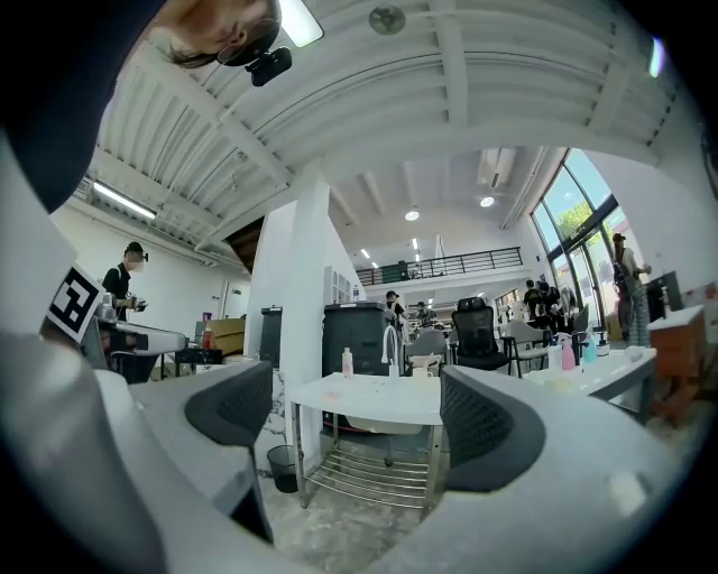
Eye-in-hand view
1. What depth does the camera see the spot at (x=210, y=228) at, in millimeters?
2492
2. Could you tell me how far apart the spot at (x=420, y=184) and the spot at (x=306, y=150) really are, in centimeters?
506.7
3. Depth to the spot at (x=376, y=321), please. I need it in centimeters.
128.7
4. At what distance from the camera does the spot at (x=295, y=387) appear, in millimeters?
1011
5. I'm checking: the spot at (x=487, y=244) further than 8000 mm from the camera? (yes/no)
No
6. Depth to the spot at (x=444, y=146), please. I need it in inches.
47.2
